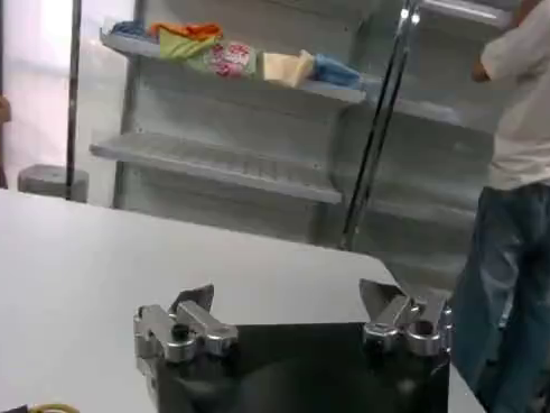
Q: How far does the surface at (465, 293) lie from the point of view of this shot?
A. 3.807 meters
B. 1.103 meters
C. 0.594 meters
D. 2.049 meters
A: B
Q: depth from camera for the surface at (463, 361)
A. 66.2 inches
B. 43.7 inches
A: B
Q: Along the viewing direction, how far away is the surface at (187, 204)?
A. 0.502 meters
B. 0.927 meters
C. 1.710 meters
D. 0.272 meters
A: C
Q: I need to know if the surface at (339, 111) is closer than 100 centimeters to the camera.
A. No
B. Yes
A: A
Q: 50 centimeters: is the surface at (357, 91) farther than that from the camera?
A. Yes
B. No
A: A
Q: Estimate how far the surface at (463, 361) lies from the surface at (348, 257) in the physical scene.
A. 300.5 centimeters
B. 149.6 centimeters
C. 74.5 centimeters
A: C
